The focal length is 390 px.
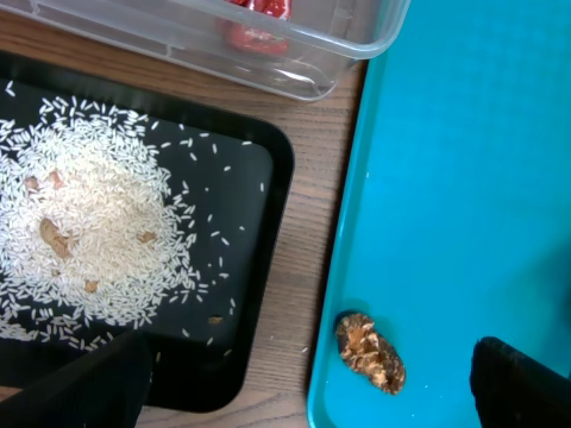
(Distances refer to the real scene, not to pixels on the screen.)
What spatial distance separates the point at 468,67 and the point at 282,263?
206mm

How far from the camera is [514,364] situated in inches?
2.93

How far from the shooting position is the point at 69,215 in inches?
10.43

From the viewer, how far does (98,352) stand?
81 millimetres

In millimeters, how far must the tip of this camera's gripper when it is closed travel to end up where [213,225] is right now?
189

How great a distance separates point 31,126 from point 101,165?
0.160ft

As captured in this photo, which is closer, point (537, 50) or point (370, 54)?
point (370, 54)

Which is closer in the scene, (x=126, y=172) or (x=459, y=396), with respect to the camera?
(x=126, y=172)

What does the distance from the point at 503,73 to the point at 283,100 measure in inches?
6.88

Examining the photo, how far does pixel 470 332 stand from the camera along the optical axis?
298mm

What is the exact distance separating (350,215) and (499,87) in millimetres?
156

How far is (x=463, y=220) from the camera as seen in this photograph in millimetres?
293

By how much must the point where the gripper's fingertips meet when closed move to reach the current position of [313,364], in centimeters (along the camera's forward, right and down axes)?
(18.4, 1.5, 7.5)

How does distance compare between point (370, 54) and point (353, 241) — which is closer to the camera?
point (370, 54)

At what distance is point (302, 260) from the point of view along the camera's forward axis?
0.284 metres

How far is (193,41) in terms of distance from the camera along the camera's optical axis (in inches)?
10.01

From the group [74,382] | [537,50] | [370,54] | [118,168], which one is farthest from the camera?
[537,50]

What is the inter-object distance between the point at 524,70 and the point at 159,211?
0.972 ft

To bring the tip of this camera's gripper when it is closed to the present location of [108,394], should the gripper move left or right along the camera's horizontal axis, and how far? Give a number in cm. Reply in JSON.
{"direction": "left", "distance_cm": 4.1}

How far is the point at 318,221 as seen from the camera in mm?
284

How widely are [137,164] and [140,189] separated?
0.055 feet

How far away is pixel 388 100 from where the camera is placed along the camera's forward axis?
0.926 ft

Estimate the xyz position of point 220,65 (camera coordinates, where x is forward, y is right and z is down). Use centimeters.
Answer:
(26.5, -4.3, -10.0)

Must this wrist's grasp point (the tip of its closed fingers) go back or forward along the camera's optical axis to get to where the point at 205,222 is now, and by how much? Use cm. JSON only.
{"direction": "forward", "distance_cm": 17.8}

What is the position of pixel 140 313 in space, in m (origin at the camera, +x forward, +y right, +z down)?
(0.272, -0.099, 0.068)

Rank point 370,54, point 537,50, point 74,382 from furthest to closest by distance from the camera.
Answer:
point 537,50
point 370,54
point 74,382

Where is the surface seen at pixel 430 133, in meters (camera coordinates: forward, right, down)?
(0.286, 0.110, -0.061)
